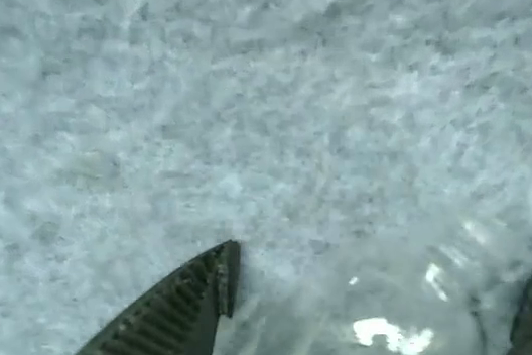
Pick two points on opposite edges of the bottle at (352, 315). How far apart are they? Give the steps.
Physical size ≈ 5.8 cm
Edges: (266, 315), (511, 315)
Size in the image = 511 - 266 = 245 px
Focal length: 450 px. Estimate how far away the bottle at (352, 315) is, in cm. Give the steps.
Depth = focal length * physical size / size in the image = 450 * 5.8 / 245 = 10.7 cm
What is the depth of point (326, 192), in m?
0.105
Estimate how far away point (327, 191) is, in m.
0.105
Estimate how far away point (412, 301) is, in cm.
10.9
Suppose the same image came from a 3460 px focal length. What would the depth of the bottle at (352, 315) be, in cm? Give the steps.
Depth = focal length * physical size / size in the image = 3460 * 5.8 / 245 = 81.9 cm
